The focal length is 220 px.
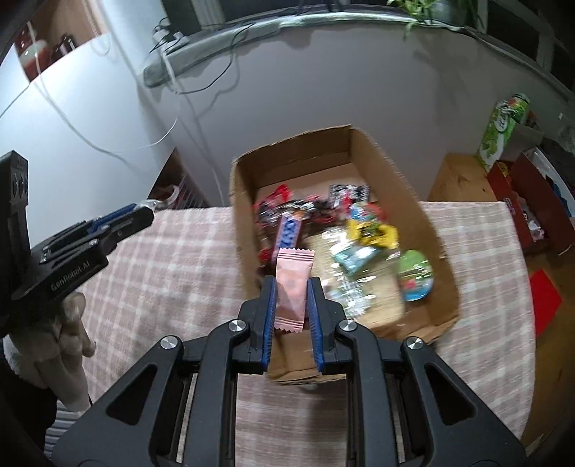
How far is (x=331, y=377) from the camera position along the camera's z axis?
0.420 feet

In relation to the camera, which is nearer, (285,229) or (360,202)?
(285,229)

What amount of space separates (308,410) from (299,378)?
0.237 feet

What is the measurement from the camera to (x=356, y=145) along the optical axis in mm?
274

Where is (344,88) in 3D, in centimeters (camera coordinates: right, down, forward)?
(14.5, -36.5, 49.1)

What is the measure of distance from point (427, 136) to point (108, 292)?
908mm

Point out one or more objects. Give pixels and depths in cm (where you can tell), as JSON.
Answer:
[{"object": "worktop", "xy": [161, 269], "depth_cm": 27.7}, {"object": "pink snack packet", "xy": [295, 266], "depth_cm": 12.7}, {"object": "open cardboard box", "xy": [363, 143], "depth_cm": 25.7}, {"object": "tall green carton", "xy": [503, 129]}]

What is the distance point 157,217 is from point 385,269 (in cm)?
35.0

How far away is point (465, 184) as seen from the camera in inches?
20.88

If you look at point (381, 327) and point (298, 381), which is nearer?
point (298, 381)

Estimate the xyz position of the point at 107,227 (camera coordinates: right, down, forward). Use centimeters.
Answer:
(-13.1, 0.1, 12.0)

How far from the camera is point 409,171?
27.87 inches

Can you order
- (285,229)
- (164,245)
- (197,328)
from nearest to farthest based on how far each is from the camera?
(285,229) < (197,328) < (164,245)

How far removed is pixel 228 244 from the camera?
0.278 meters

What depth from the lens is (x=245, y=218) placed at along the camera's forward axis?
24.3 centimetres

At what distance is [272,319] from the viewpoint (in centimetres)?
9.3

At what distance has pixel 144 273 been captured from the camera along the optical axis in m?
0.279

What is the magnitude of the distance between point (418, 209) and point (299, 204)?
0.118m
